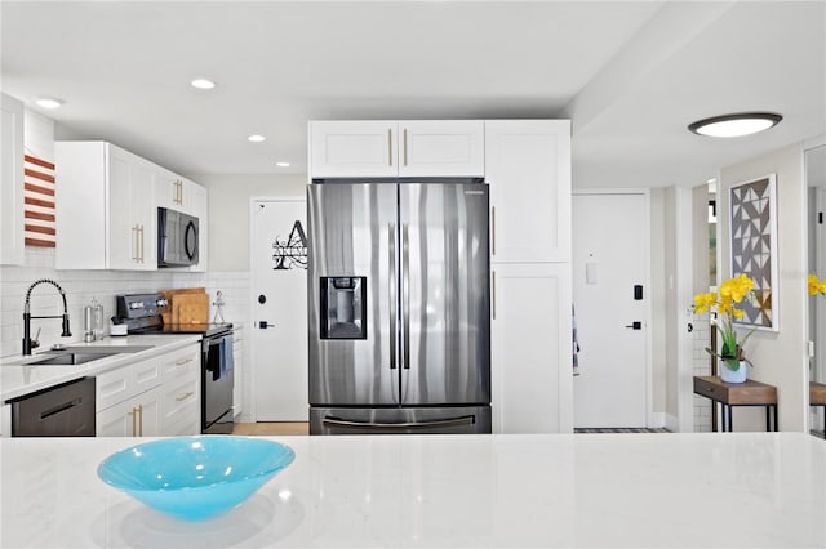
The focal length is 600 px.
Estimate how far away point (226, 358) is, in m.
4.957
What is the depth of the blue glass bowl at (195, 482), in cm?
110.9
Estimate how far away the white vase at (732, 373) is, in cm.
380.5
